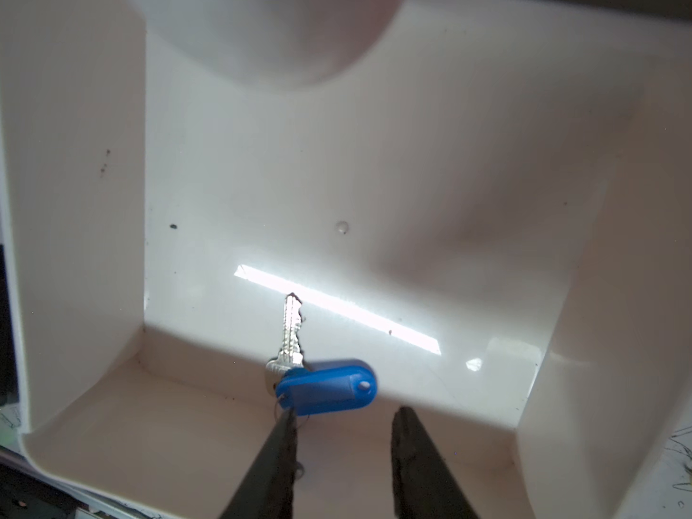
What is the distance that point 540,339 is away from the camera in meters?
0.164

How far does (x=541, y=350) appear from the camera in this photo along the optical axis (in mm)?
167

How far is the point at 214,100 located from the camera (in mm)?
151

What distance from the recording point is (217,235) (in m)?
0.172

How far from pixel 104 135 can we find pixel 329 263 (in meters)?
0.111

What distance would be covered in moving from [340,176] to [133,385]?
0.509 ft

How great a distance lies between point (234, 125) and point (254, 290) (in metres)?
0.079

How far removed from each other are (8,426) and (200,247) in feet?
0.917

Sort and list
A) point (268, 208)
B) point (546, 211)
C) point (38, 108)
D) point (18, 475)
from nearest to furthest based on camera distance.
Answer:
1. point (38, 108)
2. point (546, 211)
3. point (268, 208)
4. point (18, 475)

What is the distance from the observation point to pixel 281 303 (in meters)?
0.175

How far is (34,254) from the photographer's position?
0.115 metres

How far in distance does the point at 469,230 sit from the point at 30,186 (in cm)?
17.0

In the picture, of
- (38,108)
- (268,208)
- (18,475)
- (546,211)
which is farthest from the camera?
(18,475)

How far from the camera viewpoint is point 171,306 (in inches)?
7.30

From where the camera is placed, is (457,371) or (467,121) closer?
(467,121)

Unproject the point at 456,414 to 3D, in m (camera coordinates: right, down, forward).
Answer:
(0.061, 0.080, 0.180)

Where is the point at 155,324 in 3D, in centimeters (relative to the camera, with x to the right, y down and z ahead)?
(-11.2, 3.5, 19.0)

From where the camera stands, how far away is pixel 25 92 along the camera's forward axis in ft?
0.329

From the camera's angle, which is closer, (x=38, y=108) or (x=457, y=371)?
(x=38, y=108)

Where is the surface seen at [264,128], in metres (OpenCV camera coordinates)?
(-0.039, -0.059, 0.152)

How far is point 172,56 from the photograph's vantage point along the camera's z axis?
0.484 feet

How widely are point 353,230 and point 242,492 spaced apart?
4.42 inches
